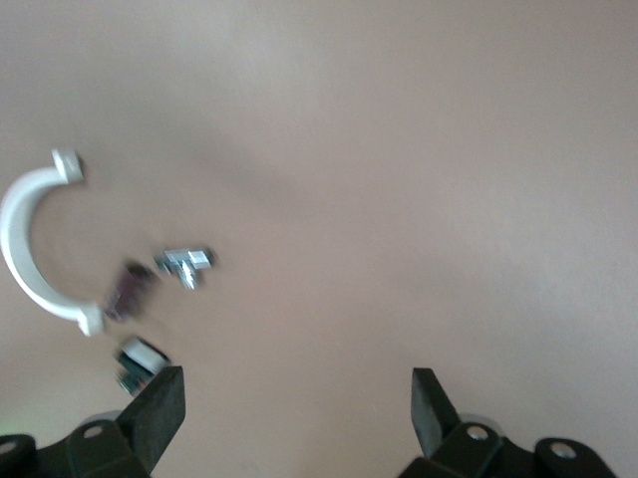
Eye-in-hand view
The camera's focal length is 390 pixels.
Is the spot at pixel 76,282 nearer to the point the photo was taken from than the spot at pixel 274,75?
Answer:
No
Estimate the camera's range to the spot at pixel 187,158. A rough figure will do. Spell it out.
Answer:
Forty centimetres
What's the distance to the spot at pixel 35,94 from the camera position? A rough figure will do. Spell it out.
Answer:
Forty-one centimetres
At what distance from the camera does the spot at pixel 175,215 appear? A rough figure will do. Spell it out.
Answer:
Forty-two centimetres
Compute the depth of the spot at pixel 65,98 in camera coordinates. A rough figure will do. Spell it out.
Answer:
Forty-one centimetres
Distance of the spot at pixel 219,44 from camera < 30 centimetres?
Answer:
No
